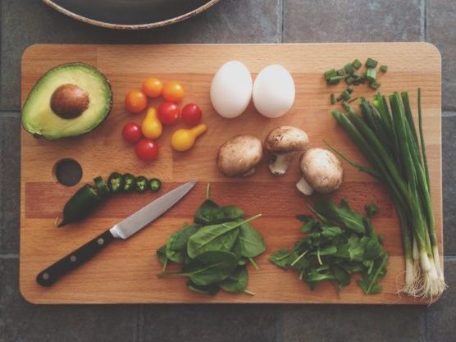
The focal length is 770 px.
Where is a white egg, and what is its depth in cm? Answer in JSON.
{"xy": [231, 89], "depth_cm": 77.6}
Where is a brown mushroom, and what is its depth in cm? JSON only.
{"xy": [285, 147], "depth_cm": 77.6}
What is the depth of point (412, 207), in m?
0.80
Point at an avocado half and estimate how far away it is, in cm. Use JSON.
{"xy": [67, 102], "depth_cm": 74.8}
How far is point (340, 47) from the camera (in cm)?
81.9
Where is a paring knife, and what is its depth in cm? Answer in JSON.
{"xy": [113, 233], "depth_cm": 81.1}
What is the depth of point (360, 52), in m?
0.82
